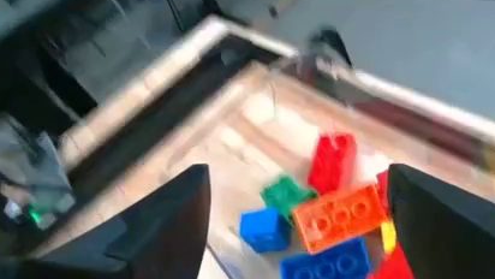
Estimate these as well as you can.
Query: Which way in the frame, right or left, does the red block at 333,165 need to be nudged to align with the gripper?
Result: left
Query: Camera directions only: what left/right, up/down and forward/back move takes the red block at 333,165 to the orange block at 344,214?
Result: right by 0.0 cm, down by 3.0 cm, back by 4.7 cm
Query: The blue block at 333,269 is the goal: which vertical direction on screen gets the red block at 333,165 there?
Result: down
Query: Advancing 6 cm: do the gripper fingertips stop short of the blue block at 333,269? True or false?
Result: true
